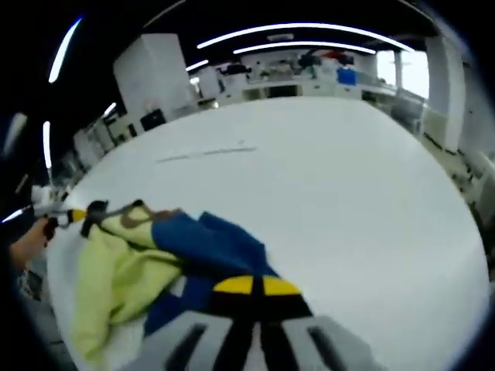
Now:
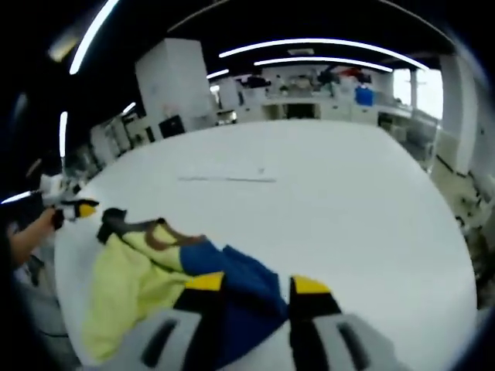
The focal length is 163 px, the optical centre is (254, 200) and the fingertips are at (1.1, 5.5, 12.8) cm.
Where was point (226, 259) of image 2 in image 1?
[203, 229]
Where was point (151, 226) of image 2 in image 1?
[128, 209]
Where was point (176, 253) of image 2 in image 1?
[148, 229]
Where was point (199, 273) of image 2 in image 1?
[174, 247]
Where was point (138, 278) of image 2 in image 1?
[114, 261]
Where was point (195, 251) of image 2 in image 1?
[169, 224]
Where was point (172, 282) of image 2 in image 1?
[144, 258]
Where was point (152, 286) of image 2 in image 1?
[126, 266]
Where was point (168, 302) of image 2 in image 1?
[143, 282]
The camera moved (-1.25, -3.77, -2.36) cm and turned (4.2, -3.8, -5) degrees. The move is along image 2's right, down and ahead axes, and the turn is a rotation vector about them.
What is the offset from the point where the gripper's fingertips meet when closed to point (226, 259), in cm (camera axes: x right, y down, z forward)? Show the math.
Same point in image 1: (203, 229)
Lens distortion: too large to triangulate
Depth ≈ 18.0 cm
Right of the camera ≈ -3.3 cm
Down from the camera ≈ 6.9 cm
From the fingertips = (right, down, depth) − fingertips = (-3.3, 6.9, 18.0) − (1.1, 5.5, 12.8) = (-4.4, 1.4, 5.2) cm
Is that point where the fingertips would close? no
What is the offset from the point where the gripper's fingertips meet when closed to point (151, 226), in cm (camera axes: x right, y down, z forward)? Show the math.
Same point in image 1: (128, 209)
Lens distortion: too large to triangulate
Depth ≈ 27.5 cm
Right of the camera ≈ -20.6 cm
Down from the camera ≈ 5.3 cm
From the fingertips = (right, down, depth) − fingertips = (-20.6, 5.3, 27.5) − (1.1, 5.5, 12.8) = (-21.7, -0.2, 14.7) cm
Is that point where the fingertips would close? no
